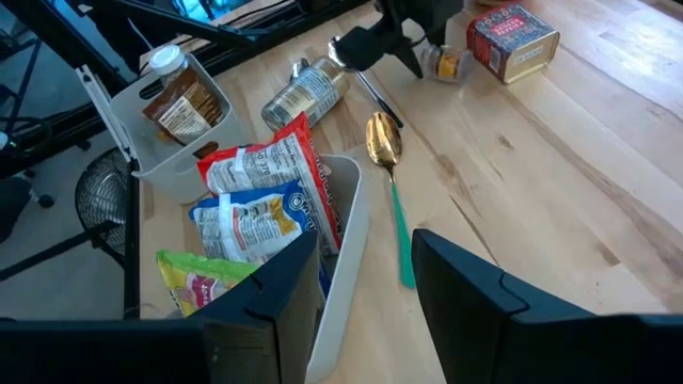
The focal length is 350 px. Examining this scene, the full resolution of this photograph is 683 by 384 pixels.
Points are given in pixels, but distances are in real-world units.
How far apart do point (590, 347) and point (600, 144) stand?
0.384m

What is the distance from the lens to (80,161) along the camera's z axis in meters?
2.015

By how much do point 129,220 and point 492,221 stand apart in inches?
17.75

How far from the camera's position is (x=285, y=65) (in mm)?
558

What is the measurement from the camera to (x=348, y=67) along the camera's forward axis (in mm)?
405

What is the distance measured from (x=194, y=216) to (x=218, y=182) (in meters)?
0.036

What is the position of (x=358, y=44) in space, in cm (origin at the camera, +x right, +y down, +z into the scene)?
(2.0, -16.2, 38.7)

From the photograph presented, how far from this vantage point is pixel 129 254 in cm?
43.4

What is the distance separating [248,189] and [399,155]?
6.99 inches

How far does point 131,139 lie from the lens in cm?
46.6

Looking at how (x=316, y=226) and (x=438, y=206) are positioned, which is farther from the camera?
(x=438, y=206)

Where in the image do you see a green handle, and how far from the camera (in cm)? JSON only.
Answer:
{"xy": [402, 240], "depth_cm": 34.8}

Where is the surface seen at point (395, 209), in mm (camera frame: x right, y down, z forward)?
(59, 21, 369)

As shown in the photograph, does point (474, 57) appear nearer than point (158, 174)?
No

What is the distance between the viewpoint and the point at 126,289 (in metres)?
0.405

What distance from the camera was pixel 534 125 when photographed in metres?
0.378

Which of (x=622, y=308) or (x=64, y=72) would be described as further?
(x=64, y=72)

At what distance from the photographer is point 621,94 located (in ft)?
1.210
